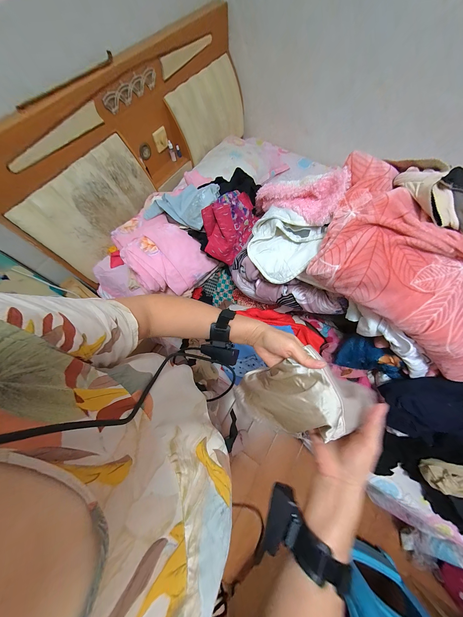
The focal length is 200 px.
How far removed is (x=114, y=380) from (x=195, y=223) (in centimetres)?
62.1

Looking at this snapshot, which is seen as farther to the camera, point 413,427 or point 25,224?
point 25,224

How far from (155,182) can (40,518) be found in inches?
52.30

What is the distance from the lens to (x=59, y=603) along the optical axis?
11.5 cm

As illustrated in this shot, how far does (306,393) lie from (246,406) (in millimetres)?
123

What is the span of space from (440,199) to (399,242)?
11.9 cm

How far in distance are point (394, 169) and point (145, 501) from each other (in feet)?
2.38

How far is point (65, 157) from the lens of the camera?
83.8 centimetres

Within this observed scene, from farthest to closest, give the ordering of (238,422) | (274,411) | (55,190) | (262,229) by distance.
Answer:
(238,422) → (55,190) → (262,229) → (274,411)

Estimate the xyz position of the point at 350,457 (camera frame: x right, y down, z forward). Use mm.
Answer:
(162, 203, 269)

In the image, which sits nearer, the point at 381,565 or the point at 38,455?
the point at 38,455

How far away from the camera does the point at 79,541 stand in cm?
13.3

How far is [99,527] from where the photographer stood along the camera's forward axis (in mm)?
144

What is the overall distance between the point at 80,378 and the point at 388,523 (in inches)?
65.65

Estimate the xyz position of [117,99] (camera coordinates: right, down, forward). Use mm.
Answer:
(-484, -888, 839)

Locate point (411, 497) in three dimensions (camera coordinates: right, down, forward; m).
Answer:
(0.623, 0.655, 0.684)

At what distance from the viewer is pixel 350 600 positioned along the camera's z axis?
2.345 ft

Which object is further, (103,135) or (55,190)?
(103,135)

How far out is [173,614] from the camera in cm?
15.0

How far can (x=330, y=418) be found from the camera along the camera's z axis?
10.57 inches

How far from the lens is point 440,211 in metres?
0.37

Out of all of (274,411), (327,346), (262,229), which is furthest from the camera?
(327,346)

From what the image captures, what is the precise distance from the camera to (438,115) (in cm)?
106.7
